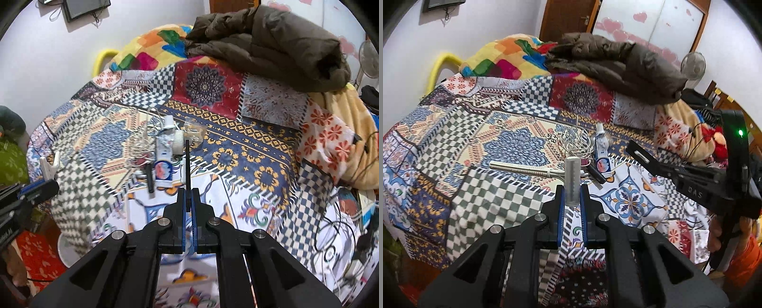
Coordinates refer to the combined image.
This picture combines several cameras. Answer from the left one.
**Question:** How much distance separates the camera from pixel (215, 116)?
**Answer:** 275 mm

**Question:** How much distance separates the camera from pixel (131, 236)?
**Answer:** 68 mm

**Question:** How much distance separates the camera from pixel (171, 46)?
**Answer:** 508 mm

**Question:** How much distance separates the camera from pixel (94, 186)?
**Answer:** 224 mm

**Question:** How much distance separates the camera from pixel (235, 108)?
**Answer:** 316 mm

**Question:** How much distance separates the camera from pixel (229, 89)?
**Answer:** 312 mm

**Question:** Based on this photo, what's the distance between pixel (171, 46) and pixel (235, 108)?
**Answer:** 456 mm

